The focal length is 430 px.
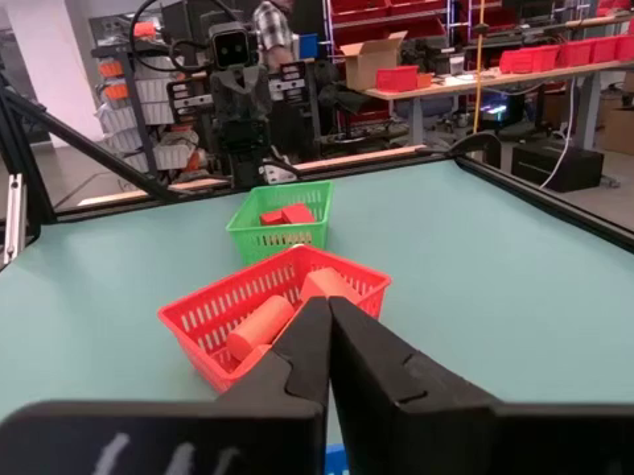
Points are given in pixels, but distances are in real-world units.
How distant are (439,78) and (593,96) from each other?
1.042 metres

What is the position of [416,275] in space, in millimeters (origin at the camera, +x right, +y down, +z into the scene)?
(101, 39, 444)

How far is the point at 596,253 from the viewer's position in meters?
0.444

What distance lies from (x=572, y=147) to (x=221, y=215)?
112.78 inches

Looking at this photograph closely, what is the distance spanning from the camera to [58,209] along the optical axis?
0.730 m

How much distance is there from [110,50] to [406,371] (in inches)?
112.33

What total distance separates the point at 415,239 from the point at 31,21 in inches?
209.11

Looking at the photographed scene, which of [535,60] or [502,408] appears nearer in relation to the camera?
[502,408]

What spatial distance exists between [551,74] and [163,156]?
233.6 cm

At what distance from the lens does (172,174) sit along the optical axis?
9.268ft

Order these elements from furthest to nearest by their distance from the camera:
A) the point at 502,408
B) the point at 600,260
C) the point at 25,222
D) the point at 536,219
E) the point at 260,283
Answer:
1. the point at 25,222
2. the point at 536,219
3. the point at 600,260
4. the point at 260,283
5. the point at 502,408

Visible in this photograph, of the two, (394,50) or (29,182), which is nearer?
(29,182)

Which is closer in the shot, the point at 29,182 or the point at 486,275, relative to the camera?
the point at 486,275

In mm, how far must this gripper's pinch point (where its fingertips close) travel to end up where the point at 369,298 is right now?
208

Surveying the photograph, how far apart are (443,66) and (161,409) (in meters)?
3.037

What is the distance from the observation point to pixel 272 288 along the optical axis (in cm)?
38.4

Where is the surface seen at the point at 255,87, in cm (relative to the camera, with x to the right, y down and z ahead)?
(-7.6, -18.4, 51.9)

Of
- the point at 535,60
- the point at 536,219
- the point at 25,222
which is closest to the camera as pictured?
the point at 536,219

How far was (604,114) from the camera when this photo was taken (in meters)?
3.229

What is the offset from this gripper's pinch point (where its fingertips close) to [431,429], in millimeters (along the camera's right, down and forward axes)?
(11, 2, -62)

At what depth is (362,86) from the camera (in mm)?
2774

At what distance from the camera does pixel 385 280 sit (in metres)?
0.325

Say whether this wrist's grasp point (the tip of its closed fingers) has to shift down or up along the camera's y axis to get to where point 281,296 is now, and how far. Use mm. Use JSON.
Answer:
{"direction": "down", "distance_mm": 35}

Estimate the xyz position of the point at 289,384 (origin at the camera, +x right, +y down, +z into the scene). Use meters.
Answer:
(-0.004, 0.021, 0.061)

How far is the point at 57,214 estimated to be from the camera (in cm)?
71.9

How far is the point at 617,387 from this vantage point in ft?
0.942

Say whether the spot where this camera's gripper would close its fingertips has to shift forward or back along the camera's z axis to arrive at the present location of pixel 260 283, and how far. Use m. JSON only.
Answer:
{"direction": "forward", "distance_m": 0.267}
